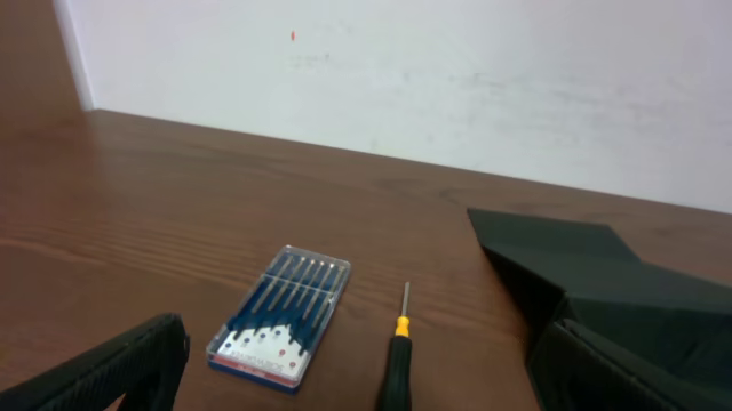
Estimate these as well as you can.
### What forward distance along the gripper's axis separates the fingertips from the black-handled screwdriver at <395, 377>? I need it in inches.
4.3 inches ahead.

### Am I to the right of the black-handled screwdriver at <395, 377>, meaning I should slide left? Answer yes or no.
no

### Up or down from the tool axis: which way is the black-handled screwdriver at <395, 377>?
It's down in the gripper's frame.

